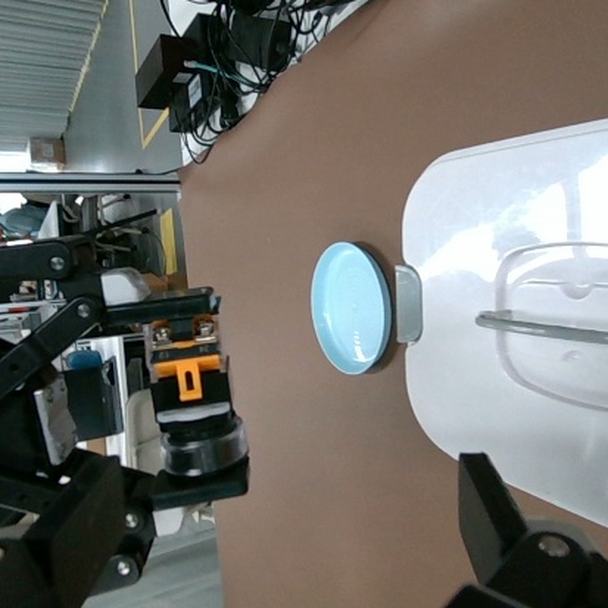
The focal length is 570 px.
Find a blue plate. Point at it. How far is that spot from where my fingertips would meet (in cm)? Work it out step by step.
Where the fingertips would meet: pixel (291, 464), depth: about 16.4 cm
Blue plate: pixel (349, 287), depth: about 79.8 cm
Ahead = object depth - fingertip depth = 79.8 - 16.4 = 63.4 cm
Right of the fingertips: about 3.9 cm
Down from the fingertips: about -1.7 cm
Distance = sqrt(ahead^2 + right^2 + down^2) = sqrt(63.4^2 + 3.9^2 + (-1.7)^2) = 63.5 cm
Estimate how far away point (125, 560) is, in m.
0.20
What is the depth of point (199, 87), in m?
1.18
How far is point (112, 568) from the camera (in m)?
0.20
